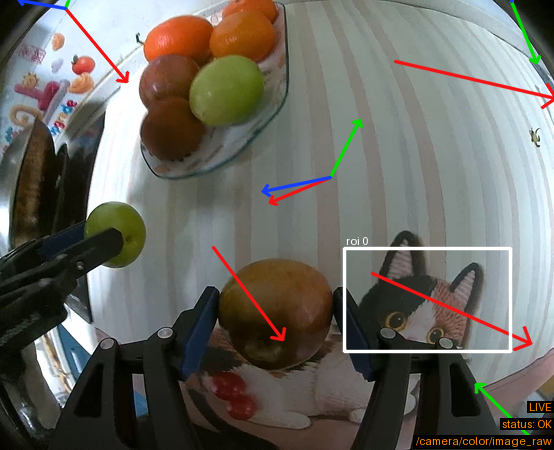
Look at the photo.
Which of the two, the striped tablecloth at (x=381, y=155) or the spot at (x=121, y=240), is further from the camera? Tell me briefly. My answer is the striped tablecloth at (x=381, y=155).
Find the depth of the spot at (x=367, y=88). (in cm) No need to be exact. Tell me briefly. 14 cm.
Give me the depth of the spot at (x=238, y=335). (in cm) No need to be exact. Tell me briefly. It's 10 cm away.
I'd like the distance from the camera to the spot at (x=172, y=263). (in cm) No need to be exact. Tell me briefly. Maybe 19 cm.
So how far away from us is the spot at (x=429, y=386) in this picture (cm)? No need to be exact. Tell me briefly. Depth: 5 cm.
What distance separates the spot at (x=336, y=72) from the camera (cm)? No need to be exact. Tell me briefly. About 15 cm from the camera.
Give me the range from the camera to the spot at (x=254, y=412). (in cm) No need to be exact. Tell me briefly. Close to 14 cm.
